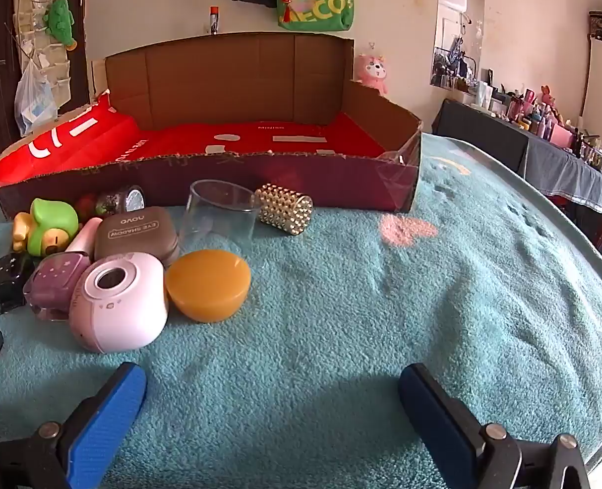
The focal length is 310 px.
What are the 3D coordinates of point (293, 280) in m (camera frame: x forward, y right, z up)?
(0.150, -0.004, -0.018)

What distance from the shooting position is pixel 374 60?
119.9 centimetres

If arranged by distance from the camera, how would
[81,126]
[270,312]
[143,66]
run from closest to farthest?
[270,312]
[81,126]
[143,66]

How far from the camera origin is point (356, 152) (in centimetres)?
29.7

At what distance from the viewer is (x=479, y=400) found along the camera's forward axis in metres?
0.10

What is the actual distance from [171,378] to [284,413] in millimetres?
44

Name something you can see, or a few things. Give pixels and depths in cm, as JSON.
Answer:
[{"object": "cardboard box", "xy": [222, 179], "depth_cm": 19.2}, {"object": "teal blanket", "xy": [371, 308], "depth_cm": 13.8}]

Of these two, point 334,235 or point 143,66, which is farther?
point 143,66

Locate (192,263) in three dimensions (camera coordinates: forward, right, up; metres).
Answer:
(0.128, -0.048, -0.008)

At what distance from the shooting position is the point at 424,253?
178 mm

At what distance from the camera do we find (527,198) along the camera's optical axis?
30.8 cm

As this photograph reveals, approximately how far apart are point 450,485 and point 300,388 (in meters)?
0.06

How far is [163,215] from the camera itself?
16.4 centimetres

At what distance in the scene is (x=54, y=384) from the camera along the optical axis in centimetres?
8.3

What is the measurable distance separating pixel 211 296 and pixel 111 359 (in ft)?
0.17

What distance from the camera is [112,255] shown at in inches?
4.80

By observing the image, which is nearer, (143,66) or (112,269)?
(112,269)

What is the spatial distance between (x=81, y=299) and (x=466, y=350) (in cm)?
16.7
